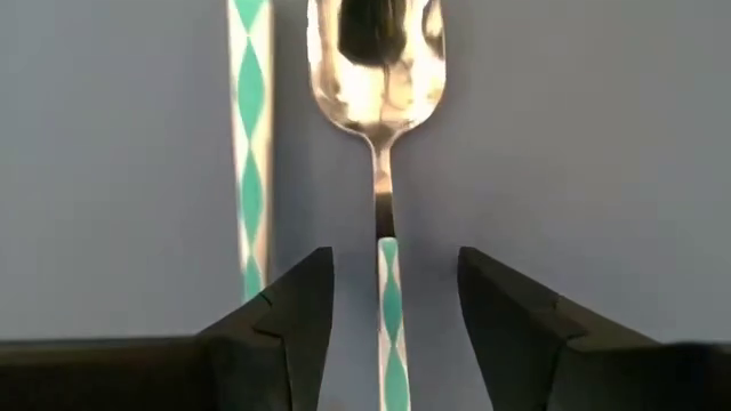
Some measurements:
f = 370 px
- If the image is revealed gradually from the bottom up, which of the teal-and-white patterned handle at x=390, y=298 or the shiny silver spoon at x=377, y=57 appears last?
- the shiny silver spoon
- Sorting the teal-and-white patterned handle at x=390, y=298 and the shiny silver spoon at x=377, y=57 by pixel row counted from the top, largest first, which ends up first in the list: the teal-and-white patterned handle at x=390, y=298 or the shiny silver spoon at x=377, y=57?
- the teal-and-white patterned handle
